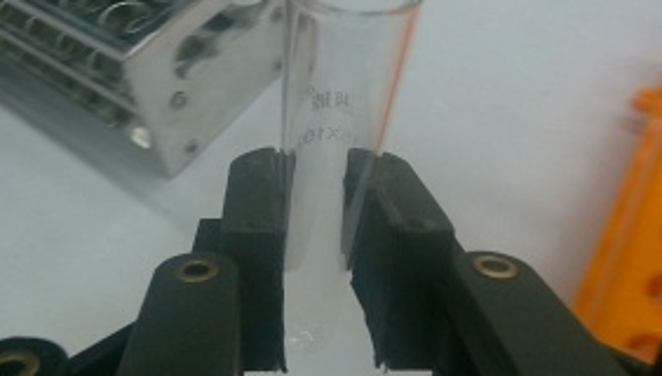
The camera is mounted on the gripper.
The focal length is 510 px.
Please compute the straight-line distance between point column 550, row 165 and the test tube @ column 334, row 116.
~20.3 cm
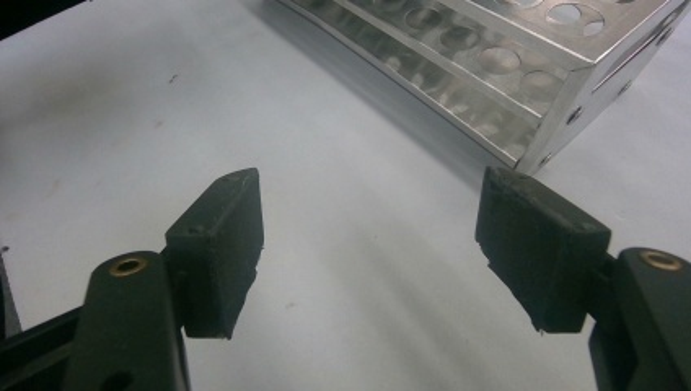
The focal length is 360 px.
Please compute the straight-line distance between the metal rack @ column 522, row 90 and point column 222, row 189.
~12.9 cm
